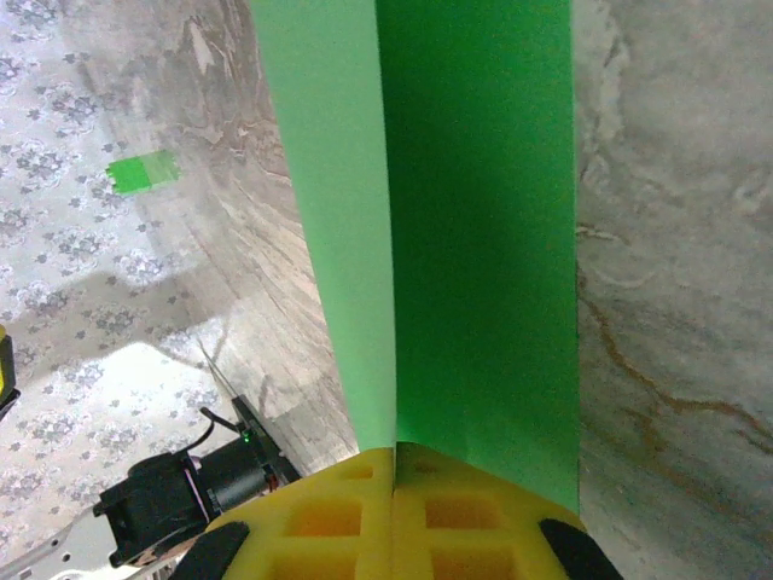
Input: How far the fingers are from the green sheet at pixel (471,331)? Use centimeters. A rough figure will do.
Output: Approximately 3 centimeters.
